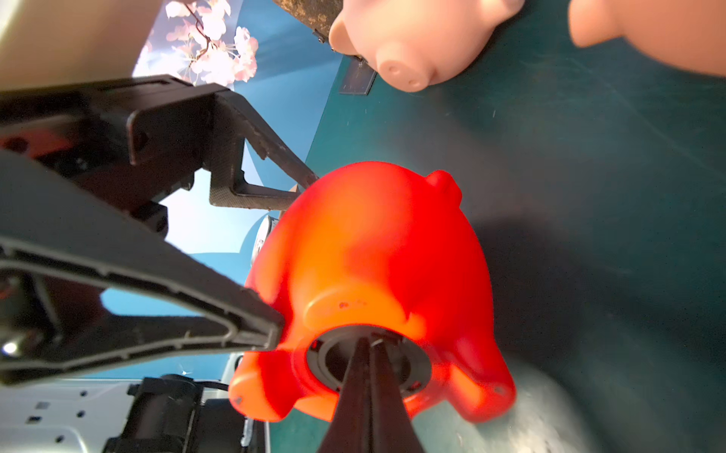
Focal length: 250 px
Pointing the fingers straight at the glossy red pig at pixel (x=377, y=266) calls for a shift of 0.1 inches right and 1.7 inches up.
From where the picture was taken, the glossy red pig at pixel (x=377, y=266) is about 2.9 inches away.
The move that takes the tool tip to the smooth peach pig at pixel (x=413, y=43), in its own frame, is 1.2 inches right, 4.1 inches up and 5.0 inches forward.
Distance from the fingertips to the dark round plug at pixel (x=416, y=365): 0.8 inches.
